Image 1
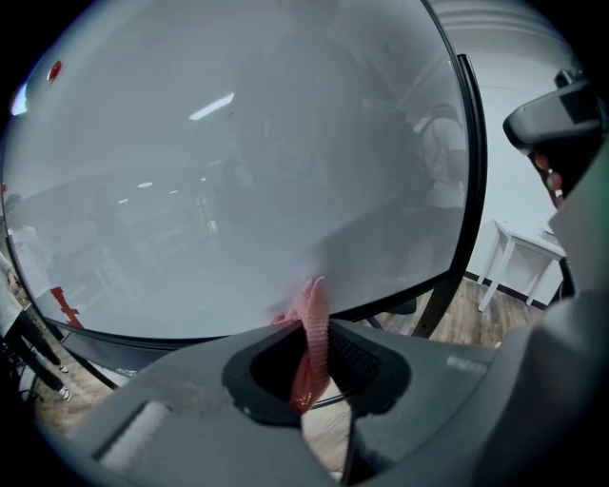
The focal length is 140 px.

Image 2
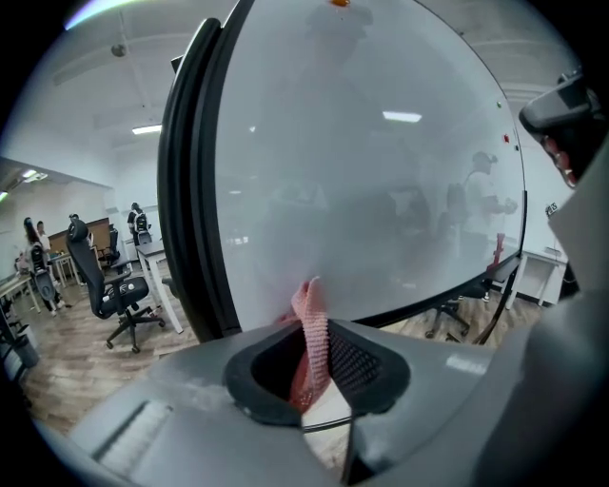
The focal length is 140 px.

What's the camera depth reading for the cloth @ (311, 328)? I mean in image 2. 3.8 inches
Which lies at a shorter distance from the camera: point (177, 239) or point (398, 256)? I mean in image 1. Point (177, 239)
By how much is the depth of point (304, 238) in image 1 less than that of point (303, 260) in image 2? 1.3 inches
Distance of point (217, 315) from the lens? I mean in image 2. 5.1 inches
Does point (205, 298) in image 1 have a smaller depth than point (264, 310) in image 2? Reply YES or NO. YES
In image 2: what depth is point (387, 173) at 5.1 inches
